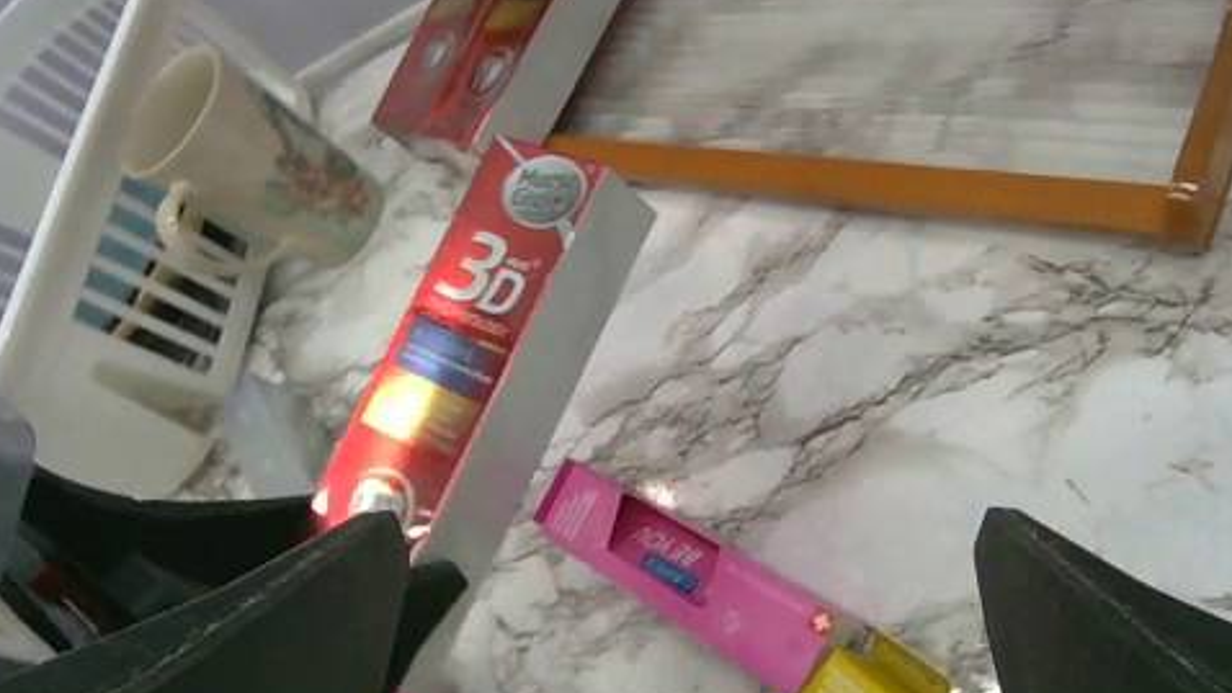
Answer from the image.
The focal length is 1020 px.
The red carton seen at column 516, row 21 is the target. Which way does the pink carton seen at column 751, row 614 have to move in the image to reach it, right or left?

left

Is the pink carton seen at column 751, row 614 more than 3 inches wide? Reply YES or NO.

NO

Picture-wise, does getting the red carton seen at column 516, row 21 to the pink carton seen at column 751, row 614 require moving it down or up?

down

